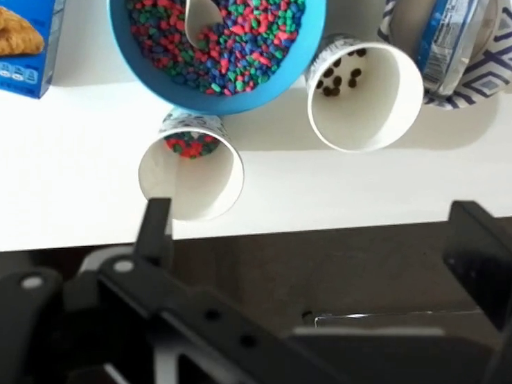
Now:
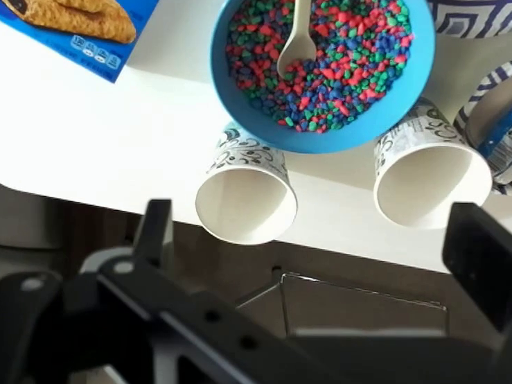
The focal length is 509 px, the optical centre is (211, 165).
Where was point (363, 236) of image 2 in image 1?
[341, 202]
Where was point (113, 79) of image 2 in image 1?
[36, 95]
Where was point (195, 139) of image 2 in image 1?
[141, 144]
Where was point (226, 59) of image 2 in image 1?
[135, 41]
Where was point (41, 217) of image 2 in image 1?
hidden
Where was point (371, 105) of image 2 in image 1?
[288, 48]
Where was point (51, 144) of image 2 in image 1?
[3, 190]
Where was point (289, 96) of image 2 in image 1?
[209, 63]
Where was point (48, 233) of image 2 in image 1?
hidden
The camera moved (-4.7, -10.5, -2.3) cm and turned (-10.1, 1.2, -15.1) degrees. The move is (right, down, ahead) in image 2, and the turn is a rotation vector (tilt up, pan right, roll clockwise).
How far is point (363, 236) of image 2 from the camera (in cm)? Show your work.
Match in image 1: (341, 202)
Lens distortion: small
With the camera's turn undone = (341, 202) rotated by (10.1, -1.2, 15.1) degrees = (327, 144)
Disparity in y = 144 − 236 = -92 px
Pixels from centre = 144 − 165 = -21 px
Depth = (focal length × move down − pixels from centre × move ahead) ÷ disparity = (509 × (-10.5) − (-21) × (-2.3)) ÷ (-92) = (-5344.5 − 48.3) ÷ (-92) = -5392.8 ÷ (-92) = 58.6 cm
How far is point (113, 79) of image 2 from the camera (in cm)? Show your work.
Match in image 1: (36, 95)
Lens distortion: small
With the camera's turn undone = (36, 95) rotated by (10.1, -1.2, 15.1) degrees = (53, -48)
Disparity in y = -48 − 79 = -127 px
Pixels from centre = -48 − 165 = -213 px
Depth = (focal length × move down − pixels from centre × move ahead) ÷ disparity = (509 × (-10.5) − (-213) × (-2.3)) ÷ (-127) = (-5344.5 − 489.9) ÷ (-127) = -5834.4 ÷ (-127) = 45.9 cm
